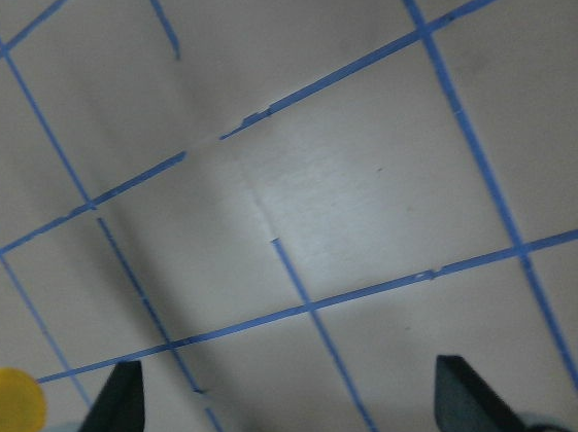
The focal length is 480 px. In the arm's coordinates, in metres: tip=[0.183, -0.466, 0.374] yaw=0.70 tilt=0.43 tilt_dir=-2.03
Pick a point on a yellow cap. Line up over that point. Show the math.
Yellow cap: pixel (2, 404)
Going straight down, the gripper lands at: (402, 163)
Gap right in the image ~ -0.167 m
Gap up in the image ~ -0.074 m
Image right, in the arm's axes = (cos(yaw), sin(yaw)) = (cos(0.70), sin(0.70)) = (0.765, 0.644)
Image up, in the arm's axes = (-sin(yaw), cos(yaw)) = (-0.644, 0.765)
Move = gap right * image right + gap up * image up = -0.167 * (0.765, 0.644) + (-0.074) * (-0.644, 0.765) = (-0.080, -0.164) m
Target = tip + move = (0.183, -0.466) + (-0.080, -0.164) = (0.103, -0.630) m
Length of the move = sqrt((-0.080)**2 + (-0.164)**2) = 0.182 m
Lined up already (within 0.02 m)? 0.182 >= 0.02, so no
